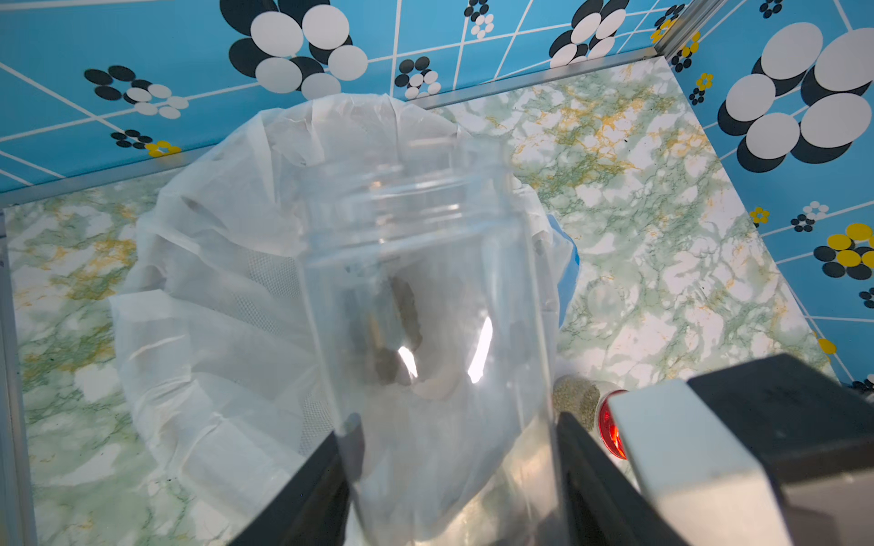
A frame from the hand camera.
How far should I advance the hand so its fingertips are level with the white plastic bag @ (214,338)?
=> Approx. 0.068m.
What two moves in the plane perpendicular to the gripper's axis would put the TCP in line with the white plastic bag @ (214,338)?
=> 0.130m left, 0.024m down.
